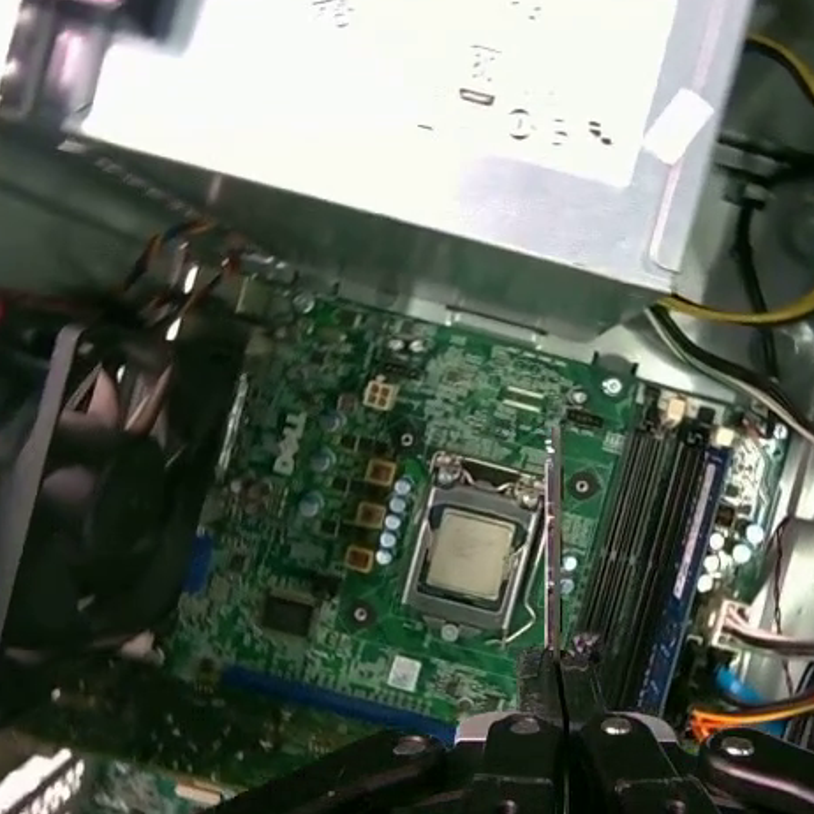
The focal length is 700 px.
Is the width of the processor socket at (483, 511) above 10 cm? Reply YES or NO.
NO
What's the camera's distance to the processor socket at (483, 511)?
~11.2 in
